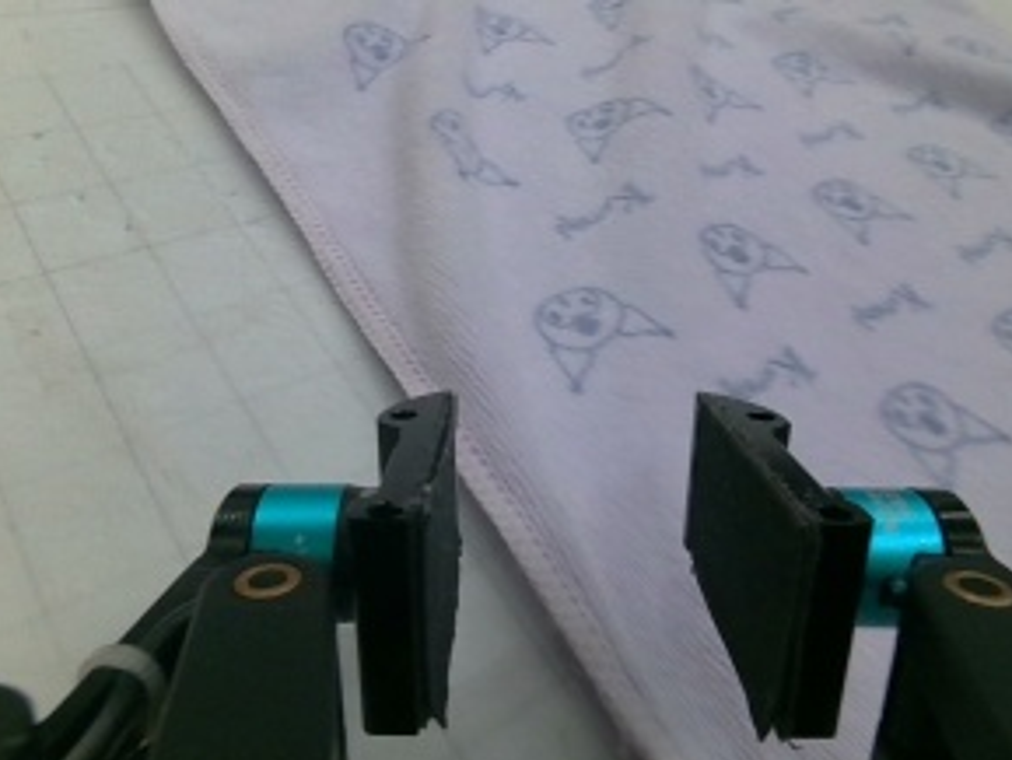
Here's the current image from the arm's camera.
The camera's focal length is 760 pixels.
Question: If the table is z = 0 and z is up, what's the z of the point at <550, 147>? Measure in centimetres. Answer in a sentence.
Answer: Its height is 0.0 centimeters.

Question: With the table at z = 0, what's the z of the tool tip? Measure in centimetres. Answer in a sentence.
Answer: I'd estimate 2.3 centimeters.

